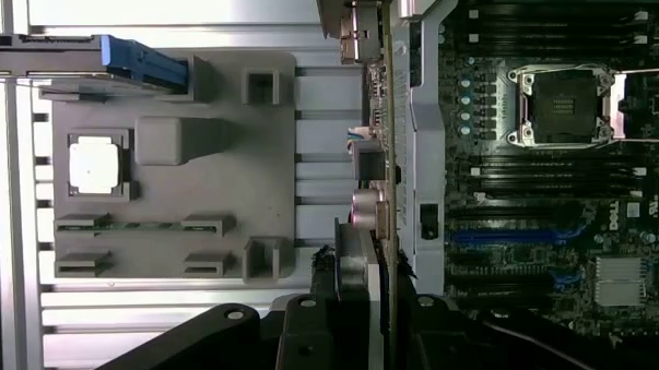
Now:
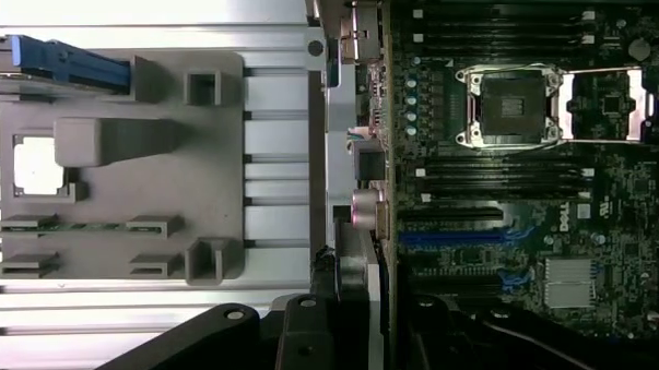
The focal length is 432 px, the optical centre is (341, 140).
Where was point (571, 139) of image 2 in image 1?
[622, 138]
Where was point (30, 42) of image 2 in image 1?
[115, 41]
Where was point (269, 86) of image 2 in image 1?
[321, 86]
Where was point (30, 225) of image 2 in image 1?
[85, 224]
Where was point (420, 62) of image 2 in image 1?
[473, 62]
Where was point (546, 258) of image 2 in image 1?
[597, 256]
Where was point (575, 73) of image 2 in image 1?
[627, 73]
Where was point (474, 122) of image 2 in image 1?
[526, 122]
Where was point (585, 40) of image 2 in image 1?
[637, 41]
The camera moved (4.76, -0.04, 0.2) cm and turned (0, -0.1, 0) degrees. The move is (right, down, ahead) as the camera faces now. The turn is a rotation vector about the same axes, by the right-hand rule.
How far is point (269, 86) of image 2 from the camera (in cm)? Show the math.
Same point in image 1: (321, 86)
Lens distortion: small
Without the rotation = (321, 86) rotated by (0, 0.1, 0) degrees = (322, 86)
Disparity in x = 322 - 269 = 53 px
Pixels from centre = 322 - 341 = -19 px
Depth = (focal length * move right - pixels from centre * move ahead) / disparity = (432 * 4.76 - (-19) * 0.2) / 53 = (2056.32 - (-3.8)) / 53 = 2060.12 / 53 = 38.9 cm
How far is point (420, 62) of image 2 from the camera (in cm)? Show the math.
Same point in image 1: (473, 62)
Lens distortion: small
Without the rotation = (473, 62) rotated by (0, 0.1, 0) degrees = (474, 62)
Disparity in x = 474 - 420 = 54 px
Pixels from centre = 474 - 341 = 133 px
Depth = (focal length * move right - pixels from centre * move ahead) / disparity = (432 * 4.76 - 133 * 0.2) / 54 = (2056.32 - 26.6) / 54 = 2029.72 / 54 = 37.6 cm
